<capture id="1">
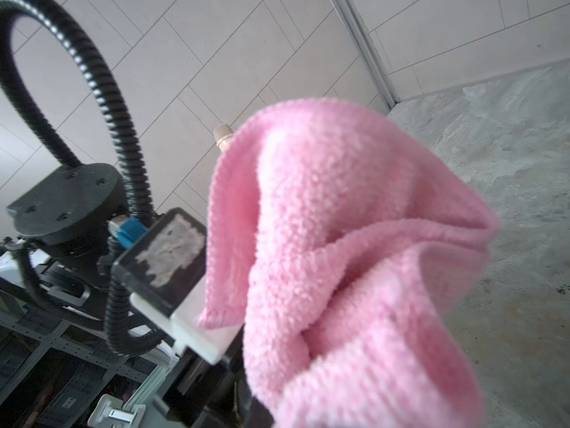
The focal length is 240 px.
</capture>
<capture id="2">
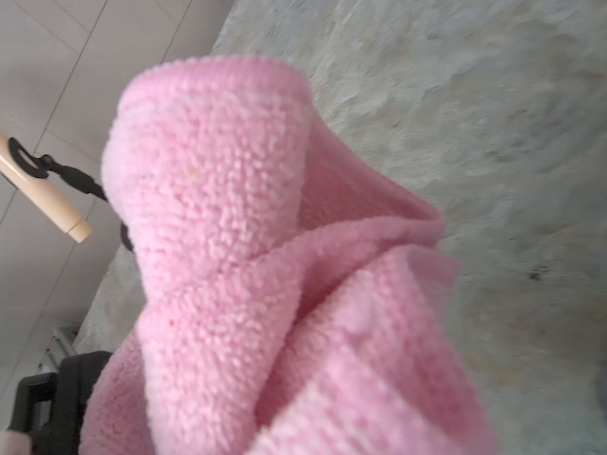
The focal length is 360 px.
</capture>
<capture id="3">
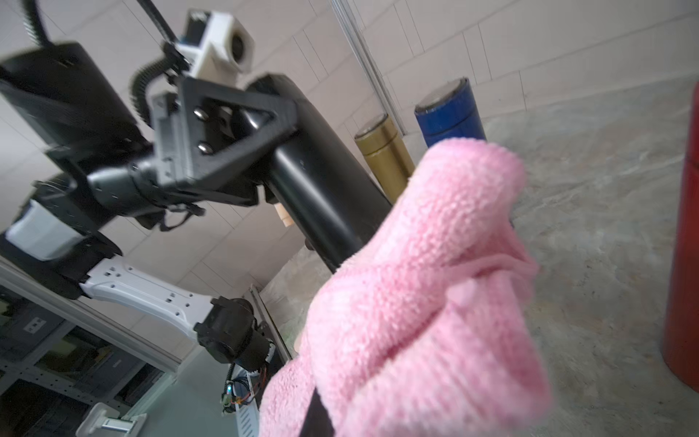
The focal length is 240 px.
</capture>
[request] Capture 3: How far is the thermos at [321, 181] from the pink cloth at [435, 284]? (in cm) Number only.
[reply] 11.4
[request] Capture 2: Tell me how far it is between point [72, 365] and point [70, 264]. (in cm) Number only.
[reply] 55.9
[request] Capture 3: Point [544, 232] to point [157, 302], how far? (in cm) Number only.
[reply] 58.7
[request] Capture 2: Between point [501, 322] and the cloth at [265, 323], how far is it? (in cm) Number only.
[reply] 28.3
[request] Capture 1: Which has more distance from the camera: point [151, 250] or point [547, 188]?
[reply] point [547, 188]
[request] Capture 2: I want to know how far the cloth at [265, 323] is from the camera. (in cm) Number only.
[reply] 6.1
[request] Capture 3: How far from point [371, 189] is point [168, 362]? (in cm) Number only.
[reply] 82.8
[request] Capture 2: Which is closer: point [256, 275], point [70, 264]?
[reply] point [256, 275]
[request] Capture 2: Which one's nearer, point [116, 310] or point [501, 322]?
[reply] point [501, 322]
